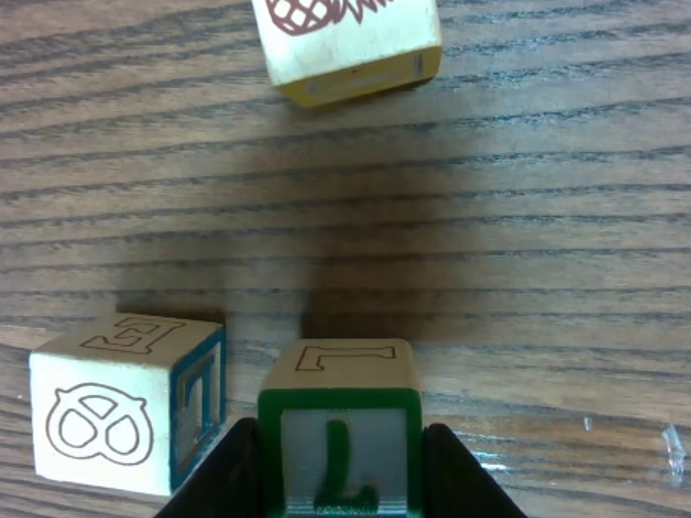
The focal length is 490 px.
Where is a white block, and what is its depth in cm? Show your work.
Pixel: (129, 374)
Edge pixels: (32, 401), (224, 406)
Size in the image = √((224 - 32)² + (406 - 401)²) = 192 px
True size ≈ 4.1 cm
Depth = focal length · true size / size in the image = 490 · 4.1 / 192 = 10.5 cm
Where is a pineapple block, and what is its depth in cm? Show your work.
Pixel: (353, 46)
Edge pixels: (265, 50), (441, 50)
Size in the image = 441 - 265 = 176 px
True size ≈ 3.0 cm
Depth = focal length · true size / size in the image = 490 · 3.0 / 176 = 8.4 cm
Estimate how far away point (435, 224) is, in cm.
11.5
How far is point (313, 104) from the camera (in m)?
0.107
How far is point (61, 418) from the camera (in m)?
0.100
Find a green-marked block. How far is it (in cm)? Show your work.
Pixel: (339, 407)
Edge pixels: (261, 439), (419, 439)
Size in the image = 419 - 261 = 158 px
True size ≈ 2.7 cm
Depth = focal length · true size / size in the image = 490 · 2.7 / 158 = 8.4 cm
